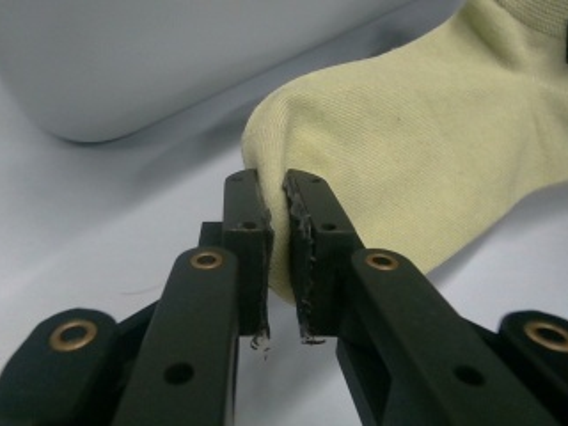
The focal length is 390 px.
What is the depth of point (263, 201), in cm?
10.2
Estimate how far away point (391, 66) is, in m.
0.144
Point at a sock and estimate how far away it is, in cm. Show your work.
Location: (441, 126)
Edges: (392, 51), (475, 234)
Apparent size = √((475 − 392)² + (234 − 51)²) = 201 px
Real size ≈ 7.7 cm
Distance from the camera = focal length × real size ÷ apparent size = 390 × 7.7 ÷ 201 = 14.9 cm
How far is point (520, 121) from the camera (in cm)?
15.1
